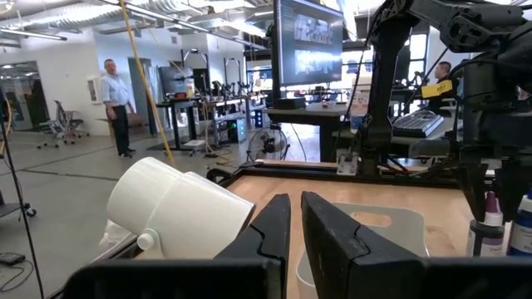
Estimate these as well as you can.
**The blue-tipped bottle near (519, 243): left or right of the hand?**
With the gripper as reference, the blue-tipped bottle near (519, 243) sits to the right.

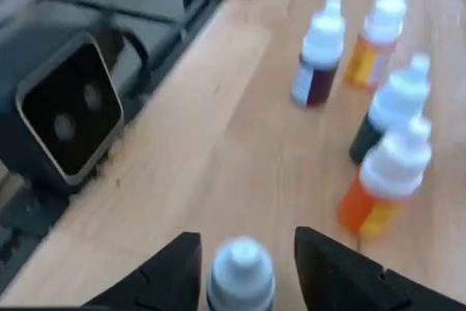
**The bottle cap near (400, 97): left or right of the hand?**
With the gripper as reference, the bottle cap near (400, 97) sits to the right.

